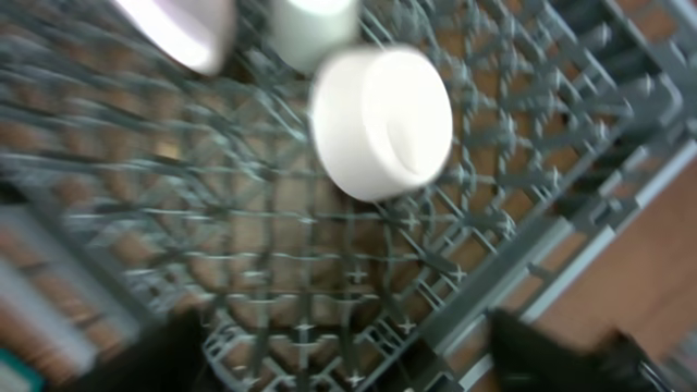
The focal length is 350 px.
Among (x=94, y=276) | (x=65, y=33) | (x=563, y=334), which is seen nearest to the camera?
(x=94, y=276)

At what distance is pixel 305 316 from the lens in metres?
0.332

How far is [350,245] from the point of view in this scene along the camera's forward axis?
1.100 ft

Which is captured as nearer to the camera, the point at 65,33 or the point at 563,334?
the point at 65,33

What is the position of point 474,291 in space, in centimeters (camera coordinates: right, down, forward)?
(11.7, 8.8, 32.0)

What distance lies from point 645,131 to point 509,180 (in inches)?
4.97

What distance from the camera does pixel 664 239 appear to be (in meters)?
0.378

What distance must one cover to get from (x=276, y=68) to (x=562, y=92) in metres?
0.280

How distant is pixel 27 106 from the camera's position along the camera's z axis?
1.004 ft

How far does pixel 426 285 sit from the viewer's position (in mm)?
338

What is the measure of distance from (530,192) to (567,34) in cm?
15.7

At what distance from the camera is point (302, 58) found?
10.91 inches

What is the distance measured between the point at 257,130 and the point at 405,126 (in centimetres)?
14.9

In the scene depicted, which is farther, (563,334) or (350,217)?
(563,334)

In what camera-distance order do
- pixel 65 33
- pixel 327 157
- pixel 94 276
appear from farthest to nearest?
pixel 65 33, pixel 94 276, pixel 327 157

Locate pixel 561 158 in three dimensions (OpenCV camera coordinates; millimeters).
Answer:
(216, -36, 352)

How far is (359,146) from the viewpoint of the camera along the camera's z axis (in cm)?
23.5

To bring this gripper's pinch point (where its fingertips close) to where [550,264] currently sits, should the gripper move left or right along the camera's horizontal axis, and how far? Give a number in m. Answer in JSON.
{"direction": "right", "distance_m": 0.161}

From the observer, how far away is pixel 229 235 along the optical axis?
1.067 ft

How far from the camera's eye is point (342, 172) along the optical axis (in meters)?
0.249

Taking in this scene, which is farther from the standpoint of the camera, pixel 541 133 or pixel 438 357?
pixel 541 133

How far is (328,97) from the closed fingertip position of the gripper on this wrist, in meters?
0.177

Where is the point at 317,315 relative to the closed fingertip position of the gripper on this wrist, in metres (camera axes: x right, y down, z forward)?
(-0.026, 0.079, 0.238)

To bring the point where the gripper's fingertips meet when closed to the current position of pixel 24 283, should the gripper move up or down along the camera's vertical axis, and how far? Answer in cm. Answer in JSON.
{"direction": "down", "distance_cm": 2.2}

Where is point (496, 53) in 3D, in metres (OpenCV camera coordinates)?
(0.147, -0.137, 0.343)

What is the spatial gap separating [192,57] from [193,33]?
17 mm

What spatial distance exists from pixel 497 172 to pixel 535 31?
143 millimetres
